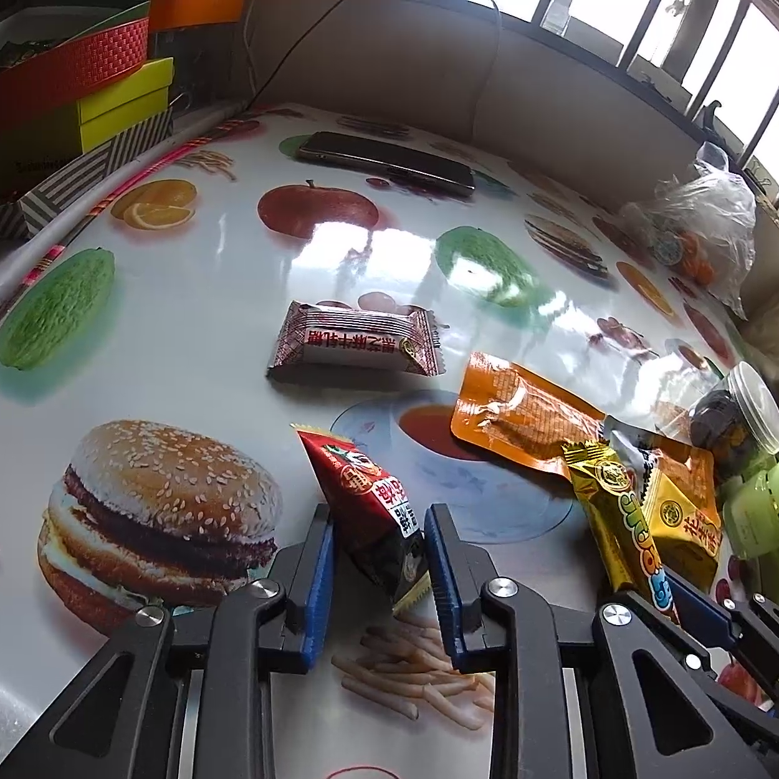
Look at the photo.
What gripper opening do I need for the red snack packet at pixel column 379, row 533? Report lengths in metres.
0.023 m.
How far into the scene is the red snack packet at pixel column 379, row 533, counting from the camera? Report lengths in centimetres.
10.5 cm.
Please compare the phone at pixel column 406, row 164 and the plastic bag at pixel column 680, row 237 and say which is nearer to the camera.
The phone.
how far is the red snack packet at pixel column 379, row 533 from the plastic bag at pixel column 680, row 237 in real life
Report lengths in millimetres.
550 mm.
